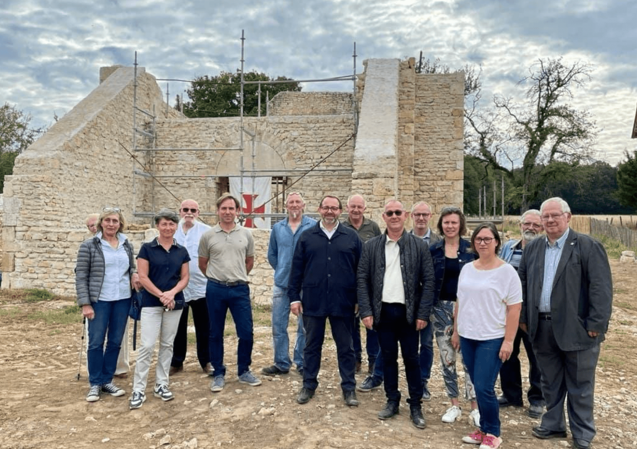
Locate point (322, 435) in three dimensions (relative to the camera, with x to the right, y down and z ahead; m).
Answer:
(0.02, 1.47, 3.41)

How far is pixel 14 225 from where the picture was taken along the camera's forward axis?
9.17 meters

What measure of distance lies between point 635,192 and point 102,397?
30597mm

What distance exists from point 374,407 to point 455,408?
24.8 inches

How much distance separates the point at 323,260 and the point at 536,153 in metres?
23.7

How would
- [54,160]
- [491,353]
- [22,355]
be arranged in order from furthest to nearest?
[54,160] > [22,355] > [491,353]

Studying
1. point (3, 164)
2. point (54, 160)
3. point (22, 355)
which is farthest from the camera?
point (3, 164)

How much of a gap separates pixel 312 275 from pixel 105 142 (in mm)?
8907

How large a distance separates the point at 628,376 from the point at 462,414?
256cm

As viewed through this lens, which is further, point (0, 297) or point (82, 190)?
point (82, 190)

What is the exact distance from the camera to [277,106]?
18149mm

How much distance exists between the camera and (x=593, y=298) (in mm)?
3263

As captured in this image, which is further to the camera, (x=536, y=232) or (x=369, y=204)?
(x=369, y=204)

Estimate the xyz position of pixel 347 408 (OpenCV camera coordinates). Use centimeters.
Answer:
(23, 147, 390)

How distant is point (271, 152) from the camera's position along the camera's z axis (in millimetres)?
12032

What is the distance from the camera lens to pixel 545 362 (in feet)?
11.4

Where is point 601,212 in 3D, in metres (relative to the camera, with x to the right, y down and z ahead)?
(26.34, -1.09, 45.75)

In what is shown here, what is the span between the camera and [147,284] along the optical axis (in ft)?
12.9

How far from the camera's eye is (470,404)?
13.4ft

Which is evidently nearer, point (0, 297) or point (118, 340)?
point (118, 340)

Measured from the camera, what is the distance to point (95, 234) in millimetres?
4373

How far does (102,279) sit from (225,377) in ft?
4.82

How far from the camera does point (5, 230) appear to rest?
913 centimetres
